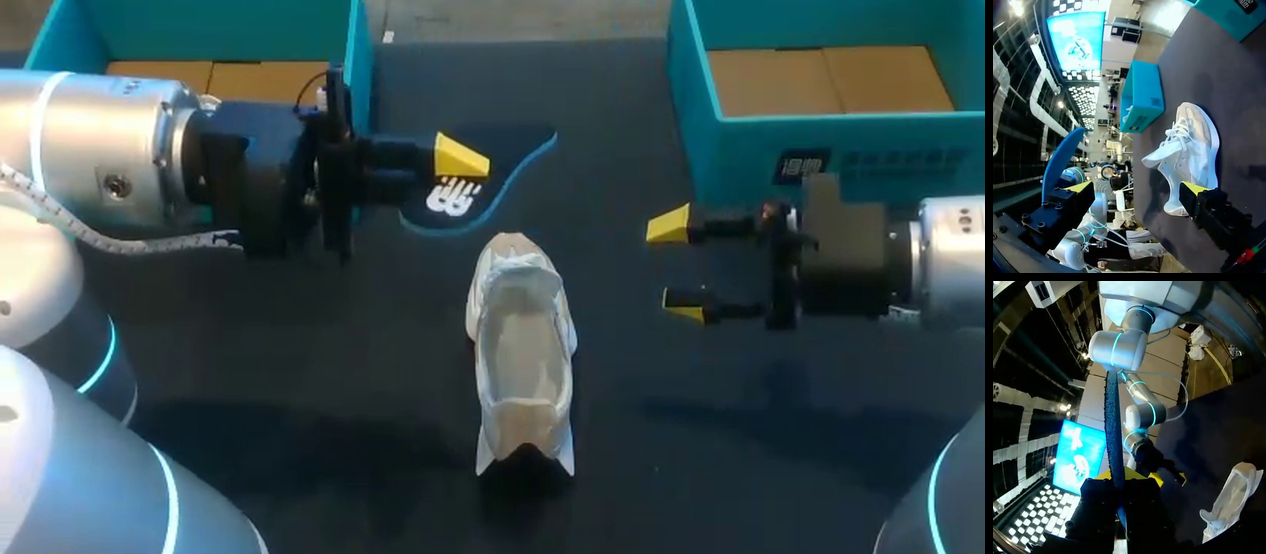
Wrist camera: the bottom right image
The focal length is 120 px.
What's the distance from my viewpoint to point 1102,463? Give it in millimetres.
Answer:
2297 mm
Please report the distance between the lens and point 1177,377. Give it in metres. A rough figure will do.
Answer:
2.35 m
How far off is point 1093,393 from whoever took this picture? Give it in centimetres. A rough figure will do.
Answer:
212 cm
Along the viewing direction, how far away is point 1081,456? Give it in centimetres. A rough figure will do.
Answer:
146 cm
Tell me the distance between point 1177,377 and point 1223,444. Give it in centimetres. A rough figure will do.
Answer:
233 cm
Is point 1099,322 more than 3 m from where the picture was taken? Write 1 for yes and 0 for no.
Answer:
1
